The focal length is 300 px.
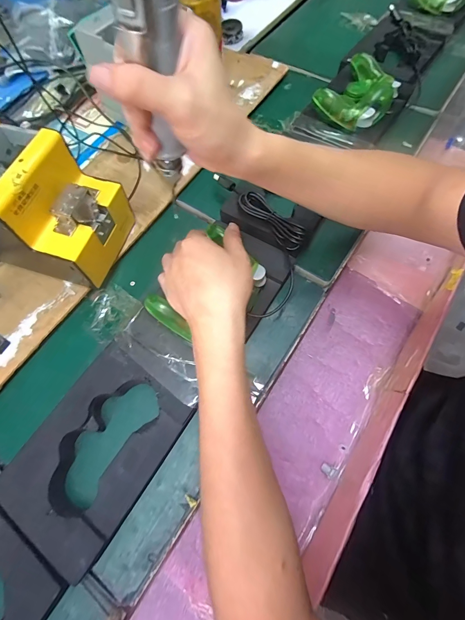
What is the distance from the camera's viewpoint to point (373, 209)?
1.121 ft

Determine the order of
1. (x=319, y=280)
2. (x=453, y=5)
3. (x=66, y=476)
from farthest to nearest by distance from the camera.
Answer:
(x=453, y=5) > (x=319, y=280) > (x=66, y=476)

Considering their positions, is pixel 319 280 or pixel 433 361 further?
pixel 433 361

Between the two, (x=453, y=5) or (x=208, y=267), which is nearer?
(x=208, y=267)

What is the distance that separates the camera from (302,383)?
46.6cm

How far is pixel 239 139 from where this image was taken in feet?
0.72

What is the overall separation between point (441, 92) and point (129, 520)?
35.17 inches

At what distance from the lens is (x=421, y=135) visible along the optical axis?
1.746 ft

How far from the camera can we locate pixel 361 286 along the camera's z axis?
519 mm

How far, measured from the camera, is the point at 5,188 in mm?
277

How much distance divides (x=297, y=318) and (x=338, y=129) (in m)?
0.32

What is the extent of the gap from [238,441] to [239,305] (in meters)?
0.11

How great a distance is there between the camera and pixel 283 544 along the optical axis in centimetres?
25.0

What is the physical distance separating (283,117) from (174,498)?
2.012ft

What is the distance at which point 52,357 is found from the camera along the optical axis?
37.3 cm

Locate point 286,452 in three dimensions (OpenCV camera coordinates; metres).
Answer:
(0.070, 0.188, 0.438)

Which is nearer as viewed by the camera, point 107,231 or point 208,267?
point 208,267

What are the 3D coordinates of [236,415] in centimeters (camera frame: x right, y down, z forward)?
(0.2, 8.3, 25.5)

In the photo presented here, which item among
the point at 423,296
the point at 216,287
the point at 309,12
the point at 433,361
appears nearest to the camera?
the point at 216,287

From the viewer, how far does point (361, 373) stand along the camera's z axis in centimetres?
47.1

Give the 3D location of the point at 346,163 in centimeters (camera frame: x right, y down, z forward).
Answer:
(11.0, -14.4, 29.1)

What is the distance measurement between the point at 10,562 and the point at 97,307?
0.26m

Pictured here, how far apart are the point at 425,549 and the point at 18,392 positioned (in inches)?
17.68
